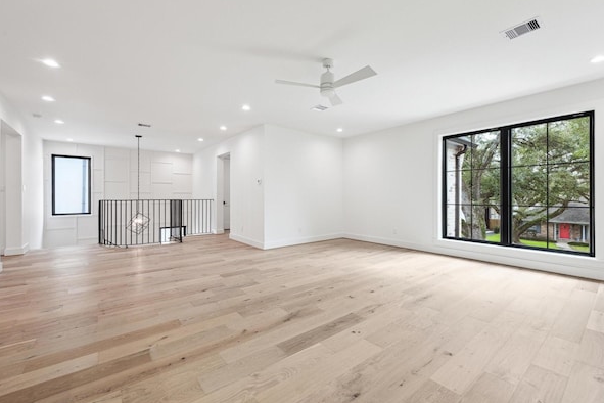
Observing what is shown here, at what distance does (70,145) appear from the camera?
810 cm

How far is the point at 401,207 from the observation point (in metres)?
6.14

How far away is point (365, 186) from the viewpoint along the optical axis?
6958 mm

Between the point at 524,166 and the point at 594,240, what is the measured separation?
1.43 metres

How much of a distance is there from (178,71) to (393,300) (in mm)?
3918

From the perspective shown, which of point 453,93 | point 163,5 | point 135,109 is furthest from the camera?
point 135,109

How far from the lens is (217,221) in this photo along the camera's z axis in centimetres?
842

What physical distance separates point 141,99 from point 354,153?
5.00 meters

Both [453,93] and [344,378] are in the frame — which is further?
[453,93]

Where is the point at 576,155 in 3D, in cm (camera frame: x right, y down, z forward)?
(424, -70, 409)

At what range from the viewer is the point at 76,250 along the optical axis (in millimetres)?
5838

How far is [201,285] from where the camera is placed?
352 cm

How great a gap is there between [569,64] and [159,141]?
892cm

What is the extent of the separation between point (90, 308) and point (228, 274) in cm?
164

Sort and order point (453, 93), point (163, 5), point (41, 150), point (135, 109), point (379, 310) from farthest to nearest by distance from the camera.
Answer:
1. point (41, 150)
2. point (135, 109)
3. point (453, 93)
4. point (379, 310)
5. point (163, 5)

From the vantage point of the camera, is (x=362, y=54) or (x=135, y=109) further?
(x=135, y=109)

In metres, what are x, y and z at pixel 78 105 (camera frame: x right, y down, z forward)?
(-4.02, -1.72, 4.73)

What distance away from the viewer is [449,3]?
2271 mm

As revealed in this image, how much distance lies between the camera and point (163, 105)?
4804mm

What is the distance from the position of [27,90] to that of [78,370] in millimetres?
4483

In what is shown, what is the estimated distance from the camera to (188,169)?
33.7ft

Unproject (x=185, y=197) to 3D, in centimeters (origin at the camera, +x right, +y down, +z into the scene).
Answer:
(-451, -14, 1023)

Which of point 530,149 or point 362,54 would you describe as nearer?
point 362,54
